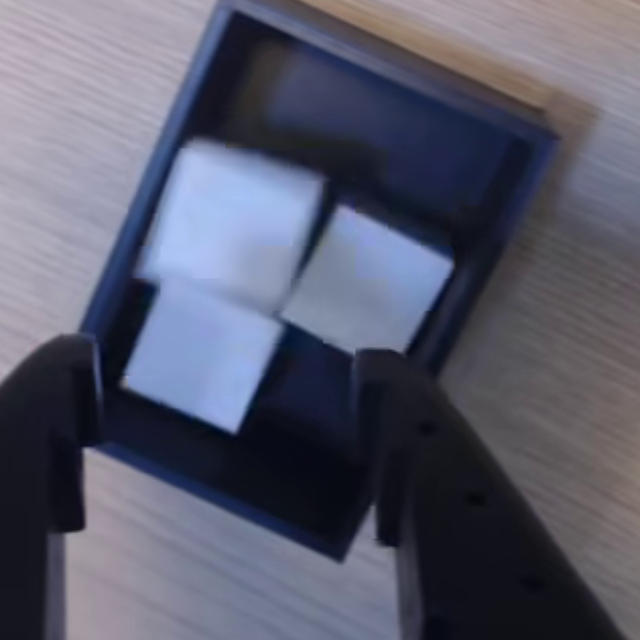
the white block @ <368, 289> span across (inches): 0.8
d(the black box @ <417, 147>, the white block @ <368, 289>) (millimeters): 29
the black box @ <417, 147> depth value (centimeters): 12.9
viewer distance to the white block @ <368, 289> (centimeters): 12.0
